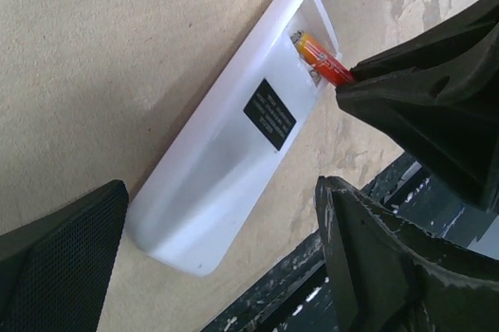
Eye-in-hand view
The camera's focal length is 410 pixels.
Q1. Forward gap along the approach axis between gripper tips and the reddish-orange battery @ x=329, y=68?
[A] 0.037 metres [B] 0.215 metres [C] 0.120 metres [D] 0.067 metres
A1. D

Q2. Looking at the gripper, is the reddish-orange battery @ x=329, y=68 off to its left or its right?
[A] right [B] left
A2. A

